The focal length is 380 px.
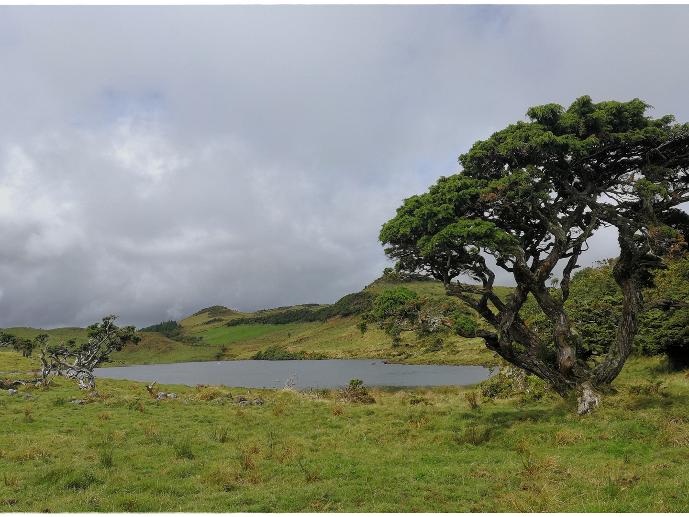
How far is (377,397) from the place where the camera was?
89.0 feet

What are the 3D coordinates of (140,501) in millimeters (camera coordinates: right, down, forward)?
(-4374, 5222, 8362)

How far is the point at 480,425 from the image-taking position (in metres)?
14.2

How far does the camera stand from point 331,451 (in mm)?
12362

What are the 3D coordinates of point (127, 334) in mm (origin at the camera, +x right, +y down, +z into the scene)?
(-22974, 8061, 41349)

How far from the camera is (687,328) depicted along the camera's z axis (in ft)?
67.5

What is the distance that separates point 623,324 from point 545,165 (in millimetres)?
6995

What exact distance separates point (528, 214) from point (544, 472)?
1049 cm

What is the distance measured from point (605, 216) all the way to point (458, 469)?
11.8 m

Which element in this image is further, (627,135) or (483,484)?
(627,135)

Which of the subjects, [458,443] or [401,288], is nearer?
[458,443]

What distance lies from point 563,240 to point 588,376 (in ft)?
17.4

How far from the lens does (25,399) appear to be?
24.7m

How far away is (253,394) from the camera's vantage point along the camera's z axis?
103 feet

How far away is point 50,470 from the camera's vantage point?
10106mm

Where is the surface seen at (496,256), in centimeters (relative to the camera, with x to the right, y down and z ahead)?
(625, -9, 1549)

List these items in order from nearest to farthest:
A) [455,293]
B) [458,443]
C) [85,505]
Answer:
[85,505]
[458,443]
[455,293]

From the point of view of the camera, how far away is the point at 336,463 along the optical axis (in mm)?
10801

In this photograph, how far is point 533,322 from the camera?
1045 inches

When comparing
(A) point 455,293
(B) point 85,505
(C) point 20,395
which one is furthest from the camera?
(C) point 20,395

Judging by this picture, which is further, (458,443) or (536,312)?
(536,312)

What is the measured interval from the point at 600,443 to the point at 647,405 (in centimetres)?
446

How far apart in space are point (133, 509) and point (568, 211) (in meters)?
18.3
